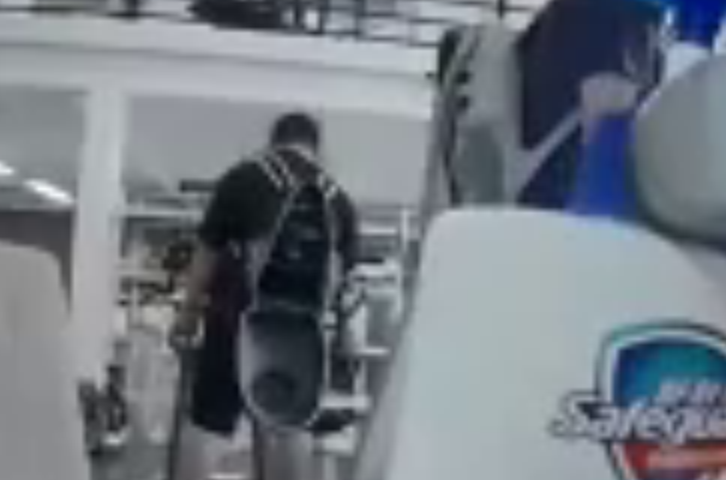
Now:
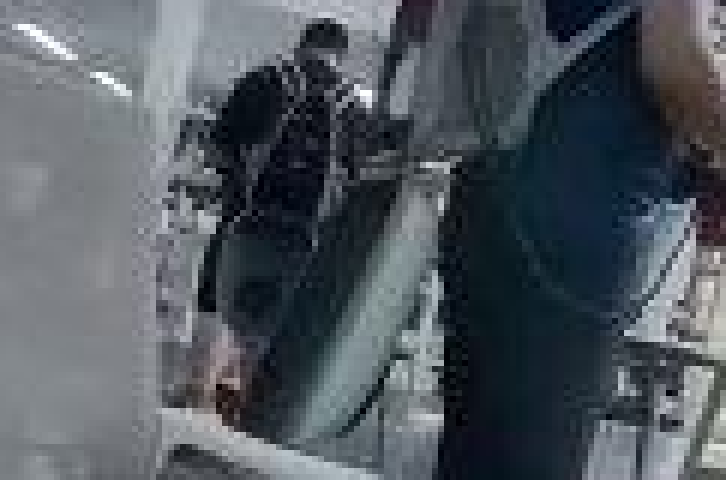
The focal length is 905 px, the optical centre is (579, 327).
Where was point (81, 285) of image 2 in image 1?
[19, 436]
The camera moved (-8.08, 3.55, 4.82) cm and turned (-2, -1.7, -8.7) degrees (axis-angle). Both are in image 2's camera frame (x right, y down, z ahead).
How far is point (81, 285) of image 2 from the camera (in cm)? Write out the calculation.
In image 1: (19, 436)
Lens distortion: too large to triangulate
Depth by eye ≈ 79.9 cm
